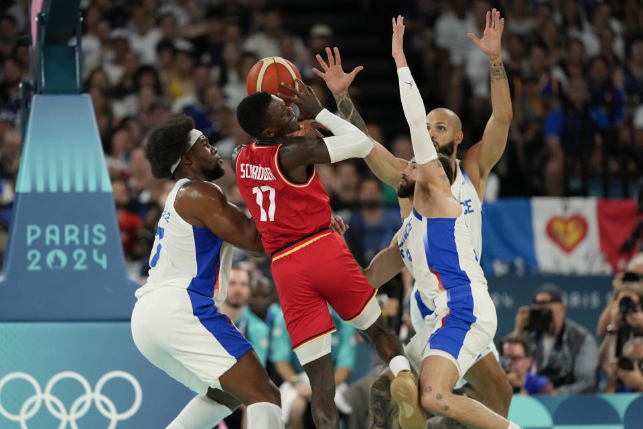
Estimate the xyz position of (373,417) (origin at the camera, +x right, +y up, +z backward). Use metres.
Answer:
(0.35, -1.35, -12.74)

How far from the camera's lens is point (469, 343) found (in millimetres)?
11758

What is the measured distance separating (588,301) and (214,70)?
7.08 metres

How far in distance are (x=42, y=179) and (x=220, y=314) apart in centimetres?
256

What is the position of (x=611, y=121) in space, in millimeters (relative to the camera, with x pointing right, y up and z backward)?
(3897, 1245, -25594)

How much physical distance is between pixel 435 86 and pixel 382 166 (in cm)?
1461

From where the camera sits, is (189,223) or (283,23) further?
(283,23)

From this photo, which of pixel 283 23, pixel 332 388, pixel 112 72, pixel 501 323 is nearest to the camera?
pixel 332 388

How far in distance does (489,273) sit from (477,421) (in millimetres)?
10155

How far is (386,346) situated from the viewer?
471 inches

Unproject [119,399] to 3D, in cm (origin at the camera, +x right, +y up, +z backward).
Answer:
(-141, -129, -1331)

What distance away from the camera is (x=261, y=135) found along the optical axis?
1159 cm

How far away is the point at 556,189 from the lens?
24.6 m

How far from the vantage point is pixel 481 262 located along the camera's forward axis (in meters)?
21.4

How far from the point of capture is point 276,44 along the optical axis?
27.0 meters

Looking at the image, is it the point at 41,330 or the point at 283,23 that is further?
the point at 283,23

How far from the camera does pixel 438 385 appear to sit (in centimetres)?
1138

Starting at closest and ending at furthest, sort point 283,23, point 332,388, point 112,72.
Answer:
point 332,388 < point 112,72 < point 283,23

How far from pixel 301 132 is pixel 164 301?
56.9 inches

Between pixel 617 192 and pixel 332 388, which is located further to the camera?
pixel 617 192

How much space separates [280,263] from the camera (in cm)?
1159

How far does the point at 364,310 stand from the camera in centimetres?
1184

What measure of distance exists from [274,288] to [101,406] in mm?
5953
